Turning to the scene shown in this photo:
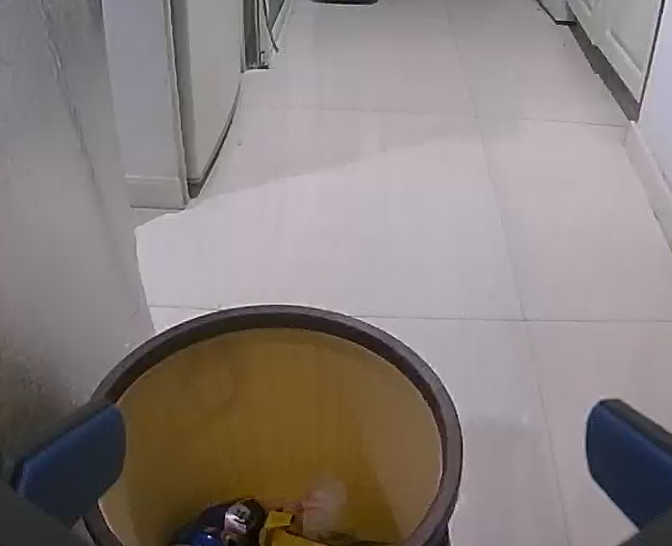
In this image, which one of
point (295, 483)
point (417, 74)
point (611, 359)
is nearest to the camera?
point (295, 483)

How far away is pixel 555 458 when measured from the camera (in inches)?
41.30

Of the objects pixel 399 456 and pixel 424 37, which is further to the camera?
pixel 424 37

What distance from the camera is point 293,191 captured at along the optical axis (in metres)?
1.59

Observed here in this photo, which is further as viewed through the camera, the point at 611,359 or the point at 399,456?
the point at 611,359

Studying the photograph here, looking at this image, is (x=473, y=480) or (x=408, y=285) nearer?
(x=473, y=480)

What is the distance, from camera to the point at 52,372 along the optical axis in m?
0.59

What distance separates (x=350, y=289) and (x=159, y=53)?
0.58 metres

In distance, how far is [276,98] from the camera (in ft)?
6.39

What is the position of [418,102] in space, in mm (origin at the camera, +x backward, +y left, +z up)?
(-1939, -228, 472)

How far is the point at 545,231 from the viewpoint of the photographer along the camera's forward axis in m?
1.50

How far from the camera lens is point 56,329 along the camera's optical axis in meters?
0.60

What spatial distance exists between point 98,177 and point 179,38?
762 mm

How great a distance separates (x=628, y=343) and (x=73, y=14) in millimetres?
1063

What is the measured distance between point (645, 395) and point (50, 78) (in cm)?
103.1

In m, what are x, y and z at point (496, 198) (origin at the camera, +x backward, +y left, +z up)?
(-1.581, -0.361, 0.166)

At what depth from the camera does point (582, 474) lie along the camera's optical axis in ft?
3.35

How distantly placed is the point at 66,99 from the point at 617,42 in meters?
1.75

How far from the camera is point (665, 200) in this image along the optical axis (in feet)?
4.88

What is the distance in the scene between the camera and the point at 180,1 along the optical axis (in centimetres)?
128.4

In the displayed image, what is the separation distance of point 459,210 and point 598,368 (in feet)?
1.66

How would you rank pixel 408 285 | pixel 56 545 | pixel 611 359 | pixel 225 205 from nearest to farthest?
pixel 56 545, pixel 611 359, pixel 408 285, pixel 225 205

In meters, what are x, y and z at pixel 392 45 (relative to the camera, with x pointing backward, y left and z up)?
(-2.265, -0.184, 0.744)
